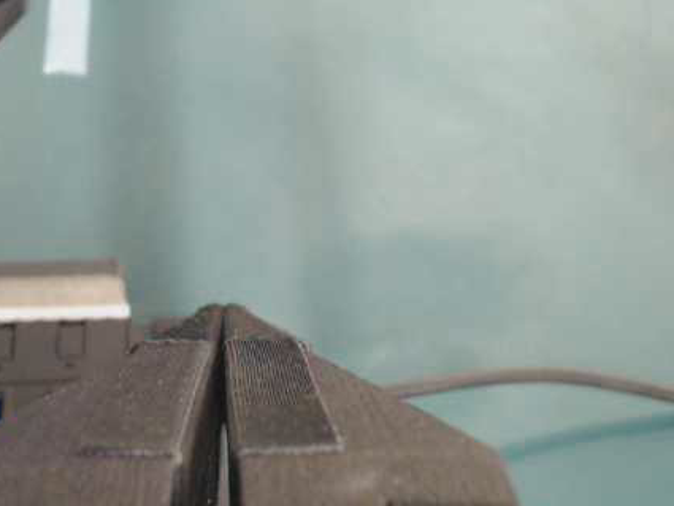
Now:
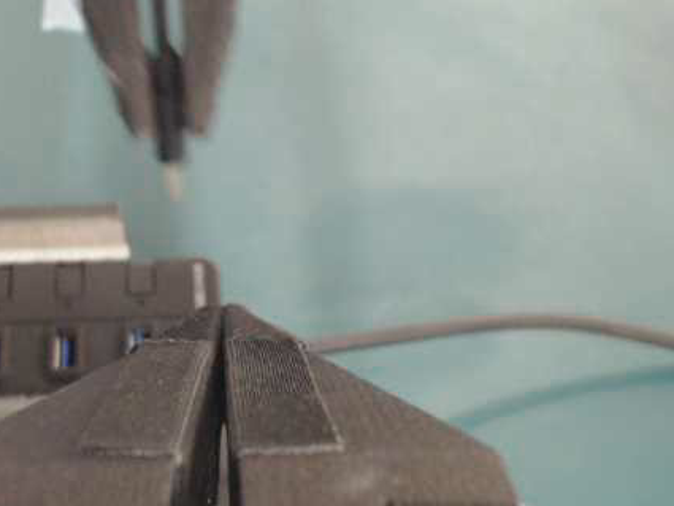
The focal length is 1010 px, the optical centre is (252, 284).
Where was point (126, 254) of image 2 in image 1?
[125, 313]
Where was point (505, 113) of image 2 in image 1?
[500, 160]
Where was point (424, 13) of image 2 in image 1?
[421, 58]
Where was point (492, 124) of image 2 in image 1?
[487, 171]
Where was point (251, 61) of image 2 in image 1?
[250, 107]
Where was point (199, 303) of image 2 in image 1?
hidden
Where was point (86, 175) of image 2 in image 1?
[87, 223]
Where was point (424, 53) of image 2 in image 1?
[420, 99]
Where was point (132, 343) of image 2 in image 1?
hidden
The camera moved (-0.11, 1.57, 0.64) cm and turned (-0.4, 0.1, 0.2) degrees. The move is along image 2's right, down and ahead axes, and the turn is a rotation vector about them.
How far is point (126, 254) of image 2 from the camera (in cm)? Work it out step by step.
Same point in image 1: (125, 313)
Lens distortion: small
With the camera's turn undone = (125, 313) rotated by (0.4, -0.1, -0.2) degrees = (123, 306)
Parallax in y = 306 − 254 = 52 px
Pixels from centre = 306 − 284 = 22 px
Depth = (focal length × move down − pixels from centre × move ahead) ÷ parallax = (1010 × 1.57 − 22 × 0.64) ÷ 52 = (1585.7 − 14.08) ÷ 52 = 1571.62 ÷ 52 = 30.2 cm
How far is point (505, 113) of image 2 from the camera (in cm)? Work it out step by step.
Same point in image 1: (500, 160)
Lens distortion: small
With the camera's turn undone = (500, 160) rotated by (0.4, -0.1, -0.2) degrees = (498, 152)
Parallax in y = 152 − 113 = 39 px
Pixels from centre = 152 − 284 = -132 px
Depth = (focal length × move down − pixels from centre × move ahead) ÷ parallax = (1010 × 1.57 − (-132) × 0.64) ÷ 39 = (1585.7 − (-84.48)) ÷ 39 = 1670.18 ÷ 39 = 42.8 cm
